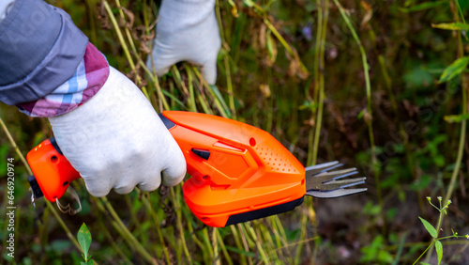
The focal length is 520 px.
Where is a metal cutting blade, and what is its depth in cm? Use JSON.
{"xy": [331, 180], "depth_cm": 59.9}
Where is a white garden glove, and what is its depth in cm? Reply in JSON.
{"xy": [119, 141], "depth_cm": 49.9}
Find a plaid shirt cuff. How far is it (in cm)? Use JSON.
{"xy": [72, 87], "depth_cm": 48.2}
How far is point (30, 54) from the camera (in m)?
0.461
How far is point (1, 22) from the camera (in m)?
0.454
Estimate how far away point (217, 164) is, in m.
0.569
